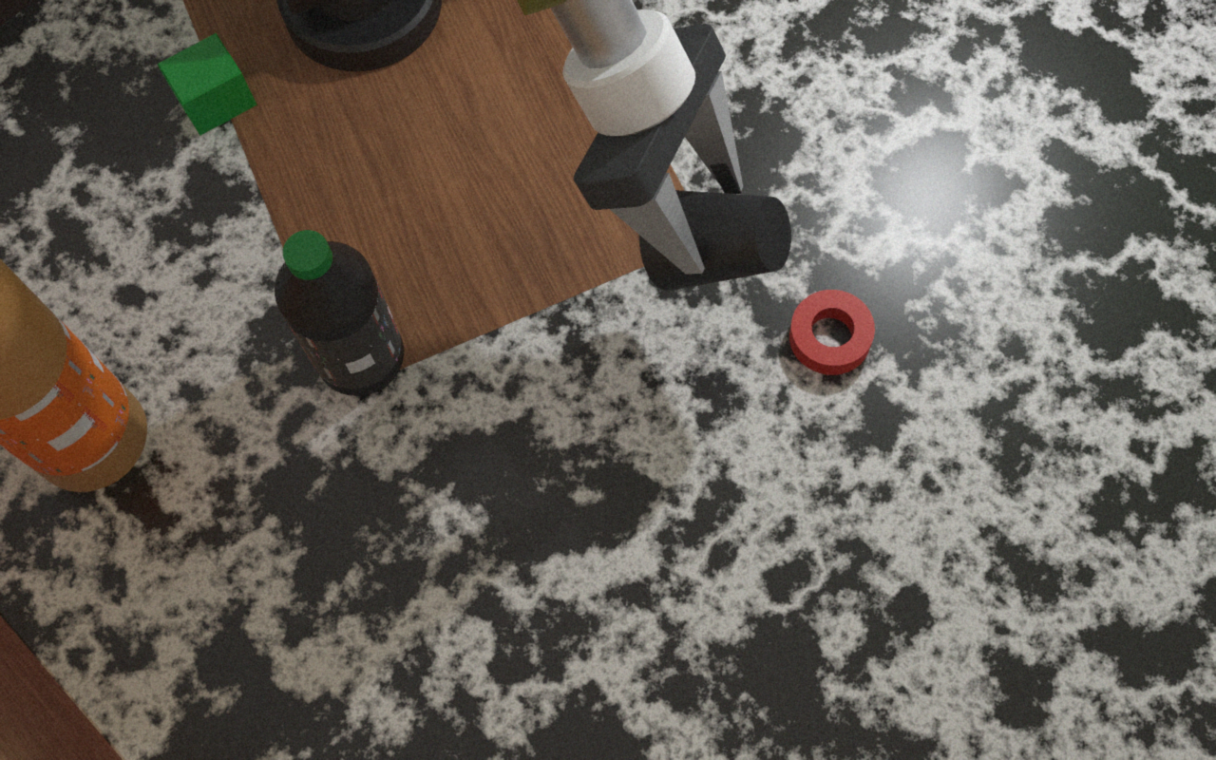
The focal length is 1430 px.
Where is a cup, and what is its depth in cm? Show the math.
Pixel: (725, 239)
Edges: (706, 192), (723, 281)
Span in the image = sqrt((723 - 706)**2 + (281 - 192)**2) = 91 px
Actual span ~ 6.2 cm
Depth = focal length * actual span / span in the image = 1430 * 6.2 / 91 = 97.4 cm
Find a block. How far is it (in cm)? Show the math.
Pixel: (207, 84)
Edges: (187, 48), (228, 120)
Span in the image = sqrt((228 - 187)**2 + (120 - 48)**2) = 83 px
Actual span ~ 6.4 cm
Depth = focal length * actual span / span in the image = 1430 * 6.4 / 83 = 110.3 cm
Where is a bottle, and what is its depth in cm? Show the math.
Pixel: (338, 313)
Edges: (295, 335), (378, 287)
Span in the image = sqrt((378 - 295)**2 + (335 - 287)**2) = 96 px
Actual span ~ 6.5 cm
Depth = focal length * actual span / span in the image = 1430 * 6.5 / 96 = 96.8 cm
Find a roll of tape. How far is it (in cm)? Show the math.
Pixel: (839, 311)
Edges: (823, 374), (840, 291)
Span in the image = sqrt((840 - 823)**2 + (374 - 291)**2) = 85 px
Actual span ~ 6.6 cm
Depth = focal length * actual span / span in the image = 1430 * 6.6 / 85 = 111.0 cm
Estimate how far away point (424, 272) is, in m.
1.114
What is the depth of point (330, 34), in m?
1.158
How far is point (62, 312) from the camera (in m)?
1.115
